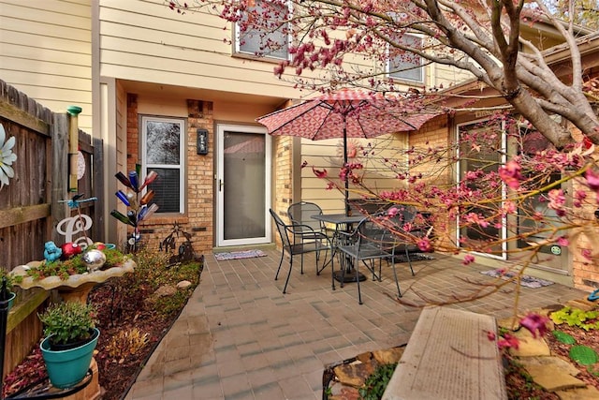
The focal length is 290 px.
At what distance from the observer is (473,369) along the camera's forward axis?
1.46 metres

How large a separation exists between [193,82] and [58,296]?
10.6 feet

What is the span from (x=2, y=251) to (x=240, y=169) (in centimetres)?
368

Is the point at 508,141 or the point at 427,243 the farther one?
the point at 508,141

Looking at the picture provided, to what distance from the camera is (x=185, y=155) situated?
494cm

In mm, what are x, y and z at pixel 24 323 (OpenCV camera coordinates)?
(-1955, 879, 2072)

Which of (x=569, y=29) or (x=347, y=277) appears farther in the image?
(x=347, y=277)

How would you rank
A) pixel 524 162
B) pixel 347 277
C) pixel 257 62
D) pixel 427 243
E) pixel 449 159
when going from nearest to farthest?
1. pixel 427 243
2. pixel 524 162
3. pixel 449 159
4. pixel 347 277
5. pixel 257 62

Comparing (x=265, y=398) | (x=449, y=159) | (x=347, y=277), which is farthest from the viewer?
(x=347, y=277)

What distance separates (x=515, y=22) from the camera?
53.5 inches

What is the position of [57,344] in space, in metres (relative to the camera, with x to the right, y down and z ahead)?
(-1.30, 0.78, 1.57)

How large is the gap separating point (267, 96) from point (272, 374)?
4091mm

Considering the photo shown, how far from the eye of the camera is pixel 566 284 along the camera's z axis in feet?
11.4

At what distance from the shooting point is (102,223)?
3943mm

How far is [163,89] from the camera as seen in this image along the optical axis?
452 centimetres

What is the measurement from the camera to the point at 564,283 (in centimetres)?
348

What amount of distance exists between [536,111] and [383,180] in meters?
4.16

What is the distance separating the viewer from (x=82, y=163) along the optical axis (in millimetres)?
3129

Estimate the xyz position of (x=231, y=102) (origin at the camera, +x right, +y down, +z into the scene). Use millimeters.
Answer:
(-1209, -1734, 5188)

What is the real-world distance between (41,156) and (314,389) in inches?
108

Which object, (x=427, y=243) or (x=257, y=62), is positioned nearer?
(x=427, y=243)

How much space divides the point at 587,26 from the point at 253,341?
21.7 feet

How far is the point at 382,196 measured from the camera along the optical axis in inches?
78.7
